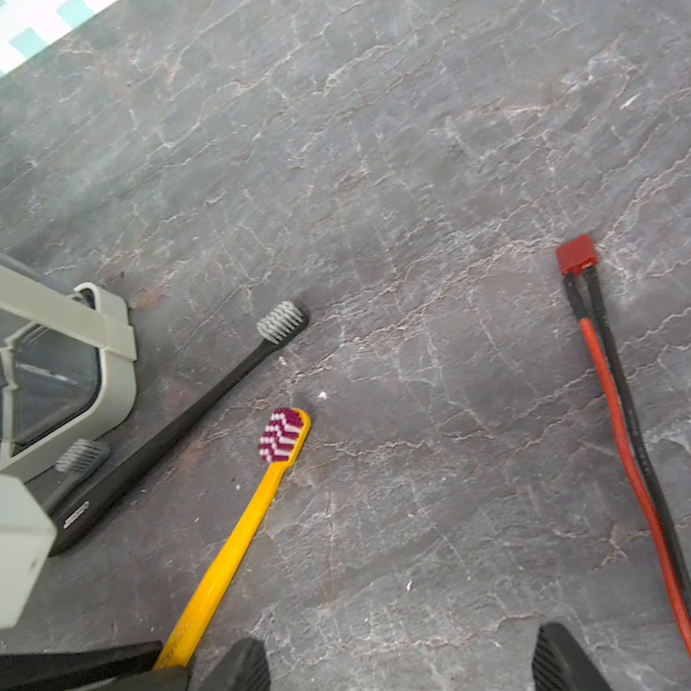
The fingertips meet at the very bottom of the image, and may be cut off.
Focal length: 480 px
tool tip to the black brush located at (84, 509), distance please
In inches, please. 8.8 in
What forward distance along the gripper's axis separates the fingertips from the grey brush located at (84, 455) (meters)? 0.151 m
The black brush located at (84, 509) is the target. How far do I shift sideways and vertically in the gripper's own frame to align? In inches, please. left by 6.4 in; down by 2.8 in
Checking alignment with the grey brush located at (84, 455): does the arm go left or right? left
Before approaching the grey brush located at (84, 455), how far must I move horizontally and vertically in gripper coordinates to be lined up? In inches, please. left by 6.4 in; down by 1.9 in
